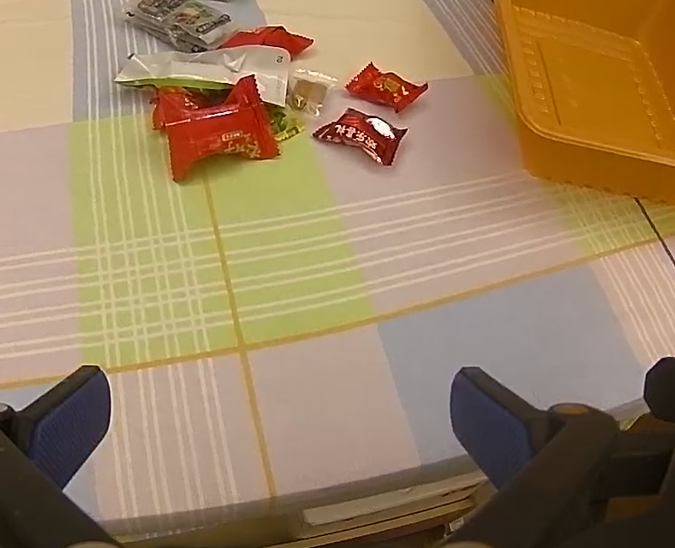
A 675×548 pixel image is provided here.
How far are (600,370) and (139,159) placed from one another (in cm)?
29.7

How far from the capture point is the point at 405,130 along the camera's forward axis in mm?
399

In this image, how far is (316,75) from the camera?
0.42 meters

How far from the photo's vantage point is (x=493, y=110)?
448 millimetres

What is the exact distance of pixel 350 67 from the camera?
449 millimetres

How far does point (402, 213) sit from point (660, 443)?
0.29 meters

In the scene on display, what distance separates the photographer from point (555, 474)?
8.1 centimetres

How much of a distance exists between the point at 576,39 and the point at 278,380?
16.50 inches

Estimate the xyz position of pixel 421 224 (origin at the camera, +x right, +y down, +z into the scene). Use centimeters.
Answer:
(4.9, -2.9, 37.6)

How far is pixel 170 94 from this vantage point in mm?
378

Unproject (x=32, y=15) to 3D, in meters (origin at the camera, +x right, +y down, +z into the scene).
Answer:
(-0.234, -0.198, 0.425)

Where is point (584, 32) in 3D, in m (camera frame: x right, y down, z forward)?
(0.234, -0.218, 0.534)

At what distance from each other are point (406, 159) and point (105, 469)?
0.26 m

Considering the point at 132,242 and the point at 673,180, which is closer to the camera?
the point at 132,242

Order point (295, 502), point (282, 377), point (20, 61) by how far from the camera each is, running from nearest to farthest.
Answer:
point (295, 502) → point (282, 377) → point (20, 61)

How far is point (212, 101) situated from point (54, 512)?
1.135 ft

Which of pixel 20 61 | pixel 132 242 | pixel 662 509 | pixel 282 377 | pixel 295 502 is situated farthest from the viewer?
pixel 20 61

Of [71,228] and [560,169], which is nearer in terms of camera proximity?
[71,228]

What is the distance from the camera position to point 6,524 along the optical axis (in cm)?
6.6

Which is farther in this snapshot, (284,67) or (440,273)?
(284,67)

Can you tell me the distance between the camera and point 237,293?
329mm

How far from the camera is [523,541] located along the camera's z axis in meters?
0.07

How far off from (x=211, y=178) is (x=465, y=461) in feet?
0.70
